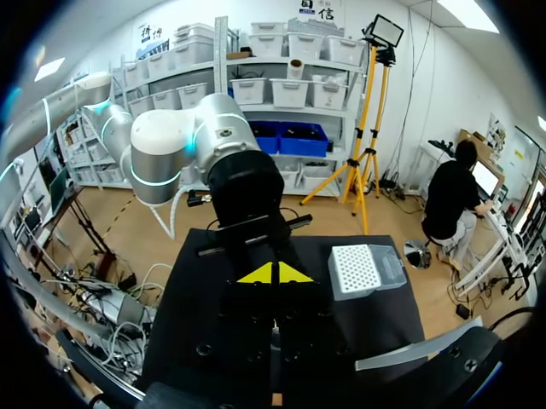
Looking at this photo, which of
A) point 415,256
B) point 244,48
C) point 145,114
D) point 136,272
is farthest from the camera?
point 415,256

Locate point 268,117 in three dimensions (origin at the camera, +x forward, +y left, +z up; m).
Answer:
(1.882, 0.092, 0.923)

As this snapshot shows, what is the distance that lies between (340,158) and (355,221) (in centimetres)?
64.7

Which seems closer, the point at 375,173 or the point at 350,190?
the point at 375,173

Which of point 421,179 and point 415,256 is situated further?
point 421,179

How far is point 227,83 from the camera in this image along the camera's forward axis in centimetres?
127.8

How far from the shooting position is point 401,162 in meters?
2.006

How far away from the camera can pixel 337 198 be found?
1.930 meters

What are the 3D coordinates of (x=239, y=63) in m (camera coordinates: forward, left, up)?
(1.091, 0.289, 1.058)

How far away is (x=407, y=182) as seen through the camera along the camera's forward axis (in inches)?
82.15

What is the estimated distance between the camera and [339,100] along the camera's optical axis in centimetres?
123.7

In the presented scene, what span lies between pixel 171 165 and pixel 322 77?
4.399 ft

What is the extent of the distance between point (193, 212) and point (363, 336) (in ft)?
5.847

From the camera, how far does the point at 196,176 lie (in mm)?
1931

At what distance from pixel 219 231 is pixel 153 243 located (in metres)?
1.639

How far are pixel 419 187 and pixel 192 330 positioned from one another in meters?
2.939

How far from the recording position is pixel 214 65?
1.084 meters

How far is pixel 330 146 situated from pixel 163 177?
5.180ft

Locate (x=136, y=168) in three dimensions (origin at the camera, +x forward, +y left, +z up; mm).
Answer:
(218, 221, 49)

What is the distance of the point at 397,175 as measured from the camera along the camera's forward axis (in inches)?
83.58

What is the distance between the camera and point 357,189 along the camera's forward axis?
6.278 ft

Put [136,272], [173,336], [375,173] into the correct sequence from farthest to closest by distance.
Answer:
[375,173], [136,272], [173,336]

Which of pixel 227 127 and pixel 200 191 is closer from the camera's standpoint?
pixel 227 127
